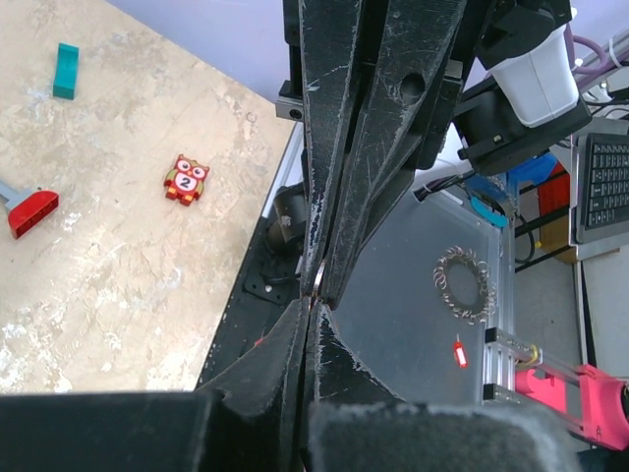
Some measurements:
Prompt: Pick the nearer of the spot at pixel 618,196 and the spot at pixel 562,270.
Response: the spot at pixel 618,196

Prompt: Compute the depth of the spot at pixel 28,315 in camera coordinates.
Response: 49.3 cm

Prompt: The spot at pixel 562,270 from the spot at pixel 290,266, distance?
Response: 256.8 cm

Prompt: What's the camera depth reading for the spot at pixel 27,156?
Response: 55.7 cm

